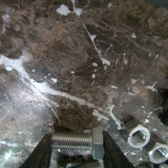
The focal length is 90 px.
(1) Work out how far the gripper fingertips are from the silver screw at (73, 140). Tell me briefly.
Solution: I estimate 0.3in.
